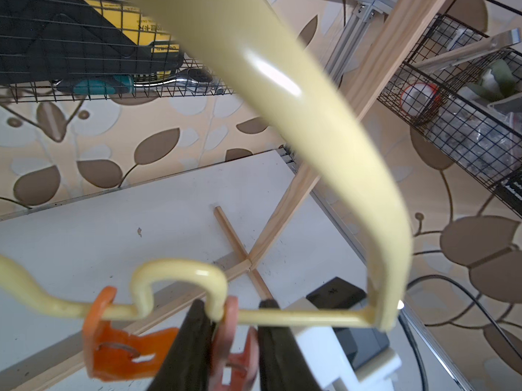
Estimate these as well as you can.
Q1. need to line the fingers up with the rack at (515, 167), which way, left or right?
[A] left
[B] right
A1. B

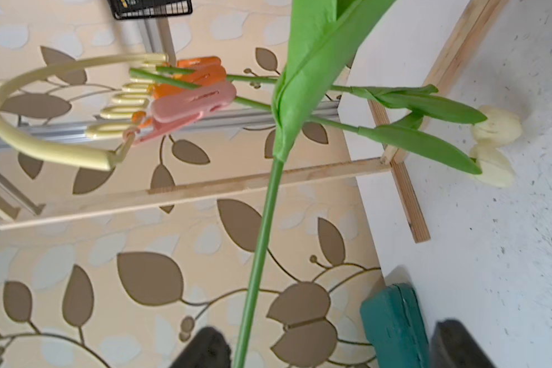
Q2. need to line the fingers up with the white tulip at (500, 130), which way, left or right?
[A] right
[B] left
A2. A

